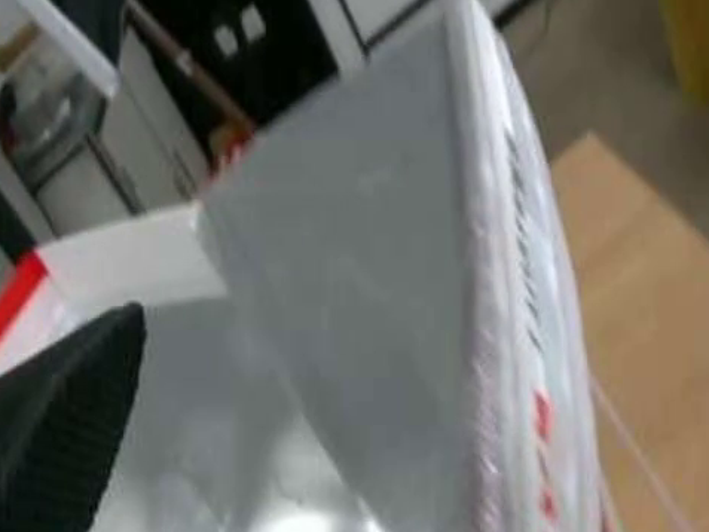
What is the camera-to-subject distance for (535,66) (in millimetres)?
2398

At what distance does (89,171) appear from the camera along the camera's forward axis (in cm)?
167.1

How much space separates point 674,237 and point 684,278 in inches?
1.50

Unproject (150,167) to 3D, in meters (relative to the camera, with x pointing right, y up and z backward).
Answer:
(-0.577, 0.206, -2.067)

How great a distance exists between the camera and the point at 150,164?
207.6 centimetres

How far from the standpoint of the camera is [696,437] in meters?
0.42

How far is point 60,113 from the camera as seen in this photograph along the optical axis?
170.0cm

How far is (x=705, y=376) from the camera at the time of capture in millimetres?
438

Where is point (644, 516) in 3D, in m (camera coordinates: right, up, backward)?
(0.166, -0.108, -0.406)

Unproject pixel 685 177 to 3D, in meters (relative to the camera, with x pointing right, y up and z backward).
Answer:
(0.772, 0.153, -1.668)

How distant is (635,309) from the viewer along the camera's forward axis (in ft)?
1.66

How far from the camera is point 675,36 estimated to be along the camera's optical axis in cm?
177.8

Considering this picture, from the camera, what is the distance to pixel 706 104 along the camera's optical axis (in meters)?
1.78
